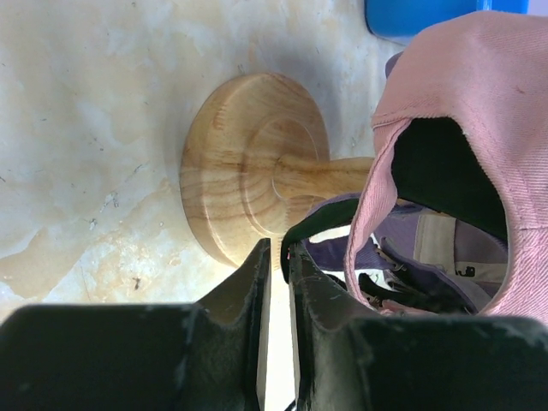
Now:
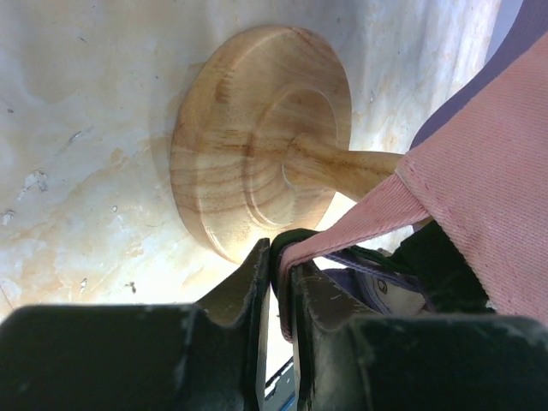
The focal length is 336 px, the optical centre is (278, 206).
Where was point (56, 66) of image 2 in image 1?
[130, 120]
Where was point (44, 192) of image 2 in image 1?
[116, 207]
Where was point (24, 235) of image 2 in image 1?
[101, 239]
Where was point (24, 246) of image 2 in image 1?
[101, 248]
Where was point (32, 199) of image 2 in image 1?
[109, 212]
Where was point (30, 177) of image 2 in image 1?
[109, 196]
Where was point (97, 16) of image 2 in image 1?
[155, 88]
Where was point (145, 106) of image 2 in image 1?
[183, 147]
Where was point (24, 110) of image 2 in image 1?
[109, 149]
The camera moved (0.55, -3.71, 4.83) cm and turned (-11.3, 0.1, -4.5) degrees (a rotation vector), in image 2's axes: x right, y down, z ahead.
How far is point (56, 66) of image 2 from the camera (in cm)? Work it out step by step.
Match in image 1: (130, 120)
Lens distortion: small
Without the rotation = (130, 120) rotated by (11.3, -0.1, 4.5) degrees = (128, 32)
Parallax in x = 128 − 56 = 72 px
Pixels from centre = 128 − 278 = -150 px
Depth = (focal length × move right − pixels from centre × move ahead) ÷ parallax = (336 × 0.55 − (-150) × 4.83) ÷ 72 = (184.8 − (-724.5)) ÷ 72 = 909.3 ÷ 72 = 12.6 cm
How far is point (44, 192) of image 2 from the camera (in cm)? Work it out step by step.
Match in image 1: (116, 207)
Lens distortion: small
Without the rotation = (116, 207) rotated by (11.3, -0.1, 4.5) degrees = (115, 127)
Parallax in x = 115 − 44 = 71 px
Pixels from centre = 115 − 278 = -163 px
Depth = (focal length × move right − pixels from centre × move ahead) ÷ parallax = (336 × 0.55 − (-163) × 4.83) ÷ 71 = (184.8 − (-787.29)) ÷ 71 = 972.09 ÷ 71 = 13.7 cm
